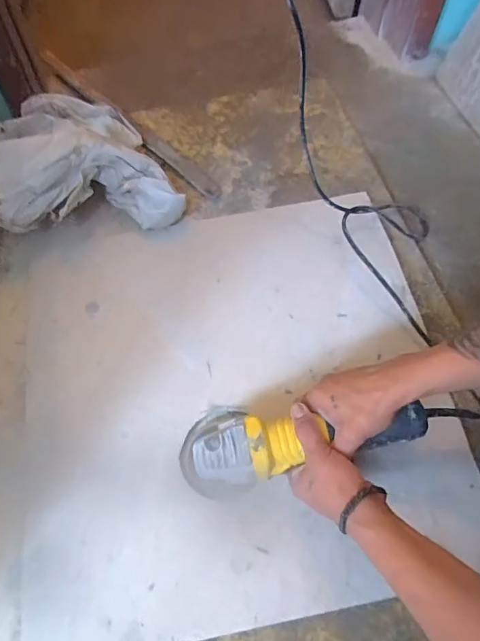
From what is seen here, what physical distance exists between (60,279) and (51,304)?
0.049m

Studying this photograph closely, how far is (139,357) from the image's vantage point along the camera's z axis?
0.634 m

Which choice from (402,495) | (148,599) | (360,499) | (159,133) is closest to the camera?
(360,499)

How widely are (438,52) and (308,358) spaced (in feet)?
2.594

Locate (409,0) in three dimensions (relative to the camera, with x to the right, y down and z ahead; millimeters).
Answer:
(355, -673, 955)

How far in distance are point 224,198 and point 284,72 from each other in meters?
0.487

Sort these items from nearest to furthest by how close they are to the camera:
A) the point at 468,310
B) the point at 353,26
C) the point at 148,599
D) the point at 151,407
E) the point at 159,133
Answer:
the point at 148,599 → the point at 151,407 → the point at 468,310 → the point at 159,133 → the point at 353,26

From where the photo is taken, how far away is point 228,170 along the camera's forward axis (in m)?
0.818

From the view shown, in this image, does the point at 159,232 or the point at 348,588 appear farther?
the point at 159,232

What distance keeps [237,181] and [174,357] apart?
0.369m

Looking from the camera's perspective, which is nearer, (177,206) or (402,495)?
(402,495)

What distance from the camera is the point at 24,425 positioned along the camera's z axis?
1.941ft

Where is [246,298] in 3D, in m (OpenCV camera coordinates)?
(0.009, -0.034, 0.679)

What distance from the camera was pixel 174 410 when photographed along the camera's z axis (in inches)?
24.07

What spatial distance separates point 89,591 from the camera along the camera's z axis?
0.489 m

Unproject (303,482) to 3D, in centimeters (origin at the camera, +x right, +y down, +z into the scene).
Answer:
(6.7, 17.4, 47.1)

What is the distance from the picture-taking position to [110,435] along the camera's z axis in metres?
0.590

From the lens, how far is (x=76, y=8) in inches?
52.65

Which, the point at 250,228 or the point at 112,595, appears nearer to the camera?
the point at 112,595

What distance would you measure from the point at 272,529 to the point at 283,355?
0.235 m

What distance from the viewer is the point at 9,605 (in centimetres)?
48.7

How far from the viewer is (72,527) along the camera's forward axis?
1.717 ft

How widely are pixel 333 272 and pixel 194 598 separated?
0.491 m
